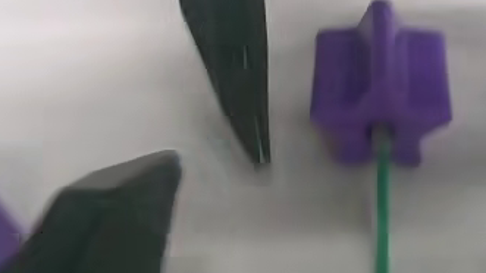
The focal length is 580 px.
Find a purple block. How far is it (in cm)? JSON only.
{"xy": [381, 72], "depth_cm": 12.8}
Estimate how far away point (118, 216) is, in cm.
7.4
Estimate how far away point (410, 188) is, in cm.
14.3
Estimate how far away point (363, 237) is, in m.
0.134
